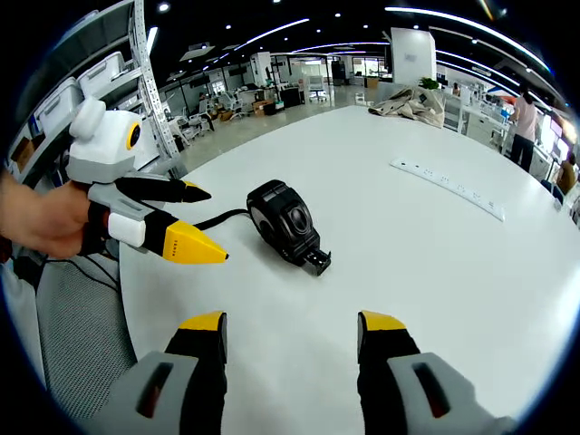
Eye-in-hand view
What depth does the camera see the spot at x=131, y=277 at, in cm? 24.6 cm.
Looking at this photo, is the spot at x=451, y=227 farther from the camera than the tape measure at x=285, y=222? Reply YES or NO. YES.
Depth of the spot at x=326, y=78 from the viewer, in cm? 455.9 cm.
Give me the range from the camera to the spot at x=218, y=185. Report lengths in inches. 15.9 in.
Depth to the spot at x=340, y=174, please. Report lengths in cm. 36.0 cm.
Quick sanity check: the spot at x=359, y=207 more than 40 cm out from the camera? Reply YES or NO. NO.
